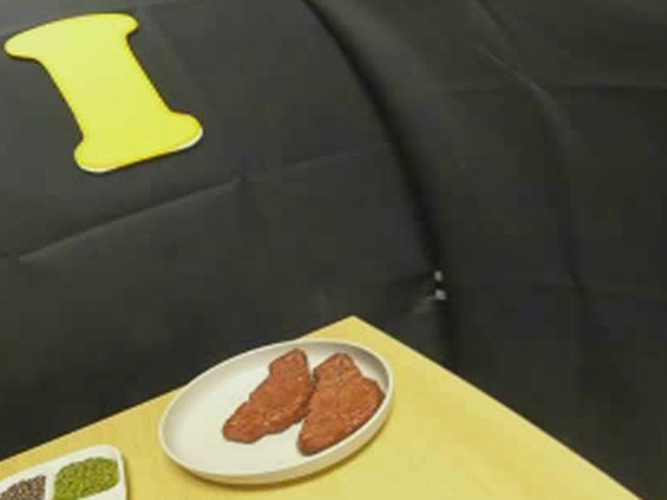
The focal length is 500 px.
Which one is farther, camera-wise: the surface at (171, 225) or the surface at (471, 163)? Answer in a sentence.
Of the two, the surface at (171, 225) and the surface at (471, 163), the farther is the surface at (471, 163).

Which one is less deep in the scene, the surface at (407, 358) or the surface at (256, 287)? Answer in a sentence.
Between the surface at (407, 358) and the surface at (256, 287), the one closer to the camera is the surface at (407, 358).

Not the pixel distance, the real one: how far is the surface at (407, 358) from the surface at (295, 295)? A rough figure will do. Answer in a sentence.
The distance of the surface at (407, 358) from the surface at (295, 295) is about 0.26 meters.

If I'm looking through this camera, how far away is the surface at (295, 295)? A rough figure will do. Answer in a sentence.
From the lens, the surface at (295, 295) is about 0.64 meters away.

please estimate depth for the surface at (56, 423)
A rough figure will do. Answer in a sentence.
The depth of the surface at (56, 423) is 0.51 meters.

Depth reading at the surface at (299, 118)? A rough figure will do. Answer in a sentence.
From the viewpoint of this photo, the surface at (299, 118) is 0.60 meters away.

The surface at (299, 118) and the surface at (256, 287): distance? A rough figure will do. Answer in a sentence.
Between the surface at (299, 118) and the surface at (256, 287), the distance is 0.26 meters.

